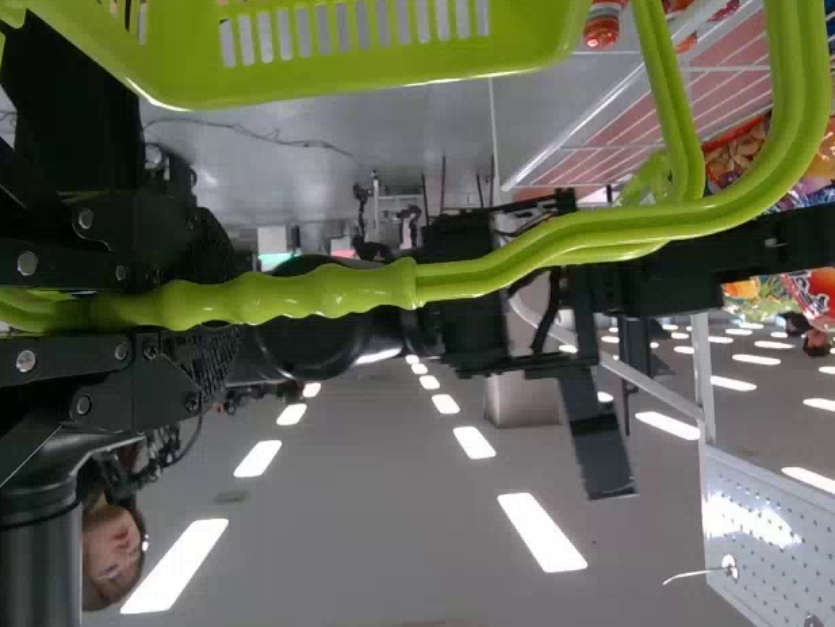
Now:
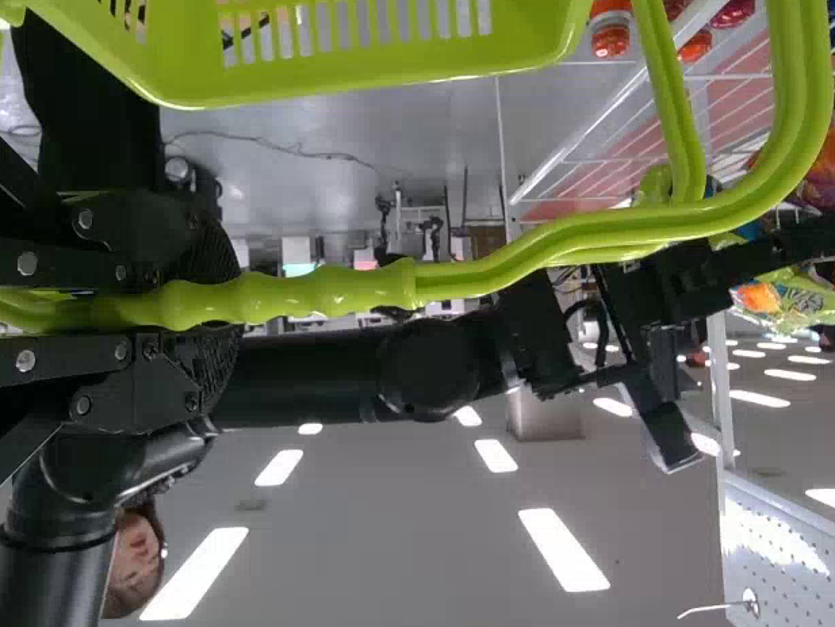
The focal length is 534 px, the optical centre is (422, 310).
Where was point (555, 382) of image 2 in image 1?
moved
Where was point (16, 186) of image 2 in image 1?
on the gripper
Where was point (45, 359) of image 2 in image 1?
on the gripper
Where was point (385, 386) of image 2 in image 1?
moved
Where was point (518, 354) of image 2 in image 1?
moved
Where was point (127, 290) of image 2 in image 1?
on the gripper
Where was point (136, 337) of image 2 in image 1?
on the gripper
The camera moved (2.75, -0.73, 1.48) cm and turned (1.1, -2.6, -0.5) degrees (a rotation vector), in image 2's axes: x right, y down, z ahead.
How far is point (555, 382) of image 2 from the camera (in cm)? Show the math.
In image 1: it moved, so can't triangulate
Depth by eye: about 37.1 cm
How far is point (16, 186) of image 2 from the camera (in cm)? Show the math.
In image 1: it moves with the camera, so can't triangulate
Depth by eye: about 12.7 cm
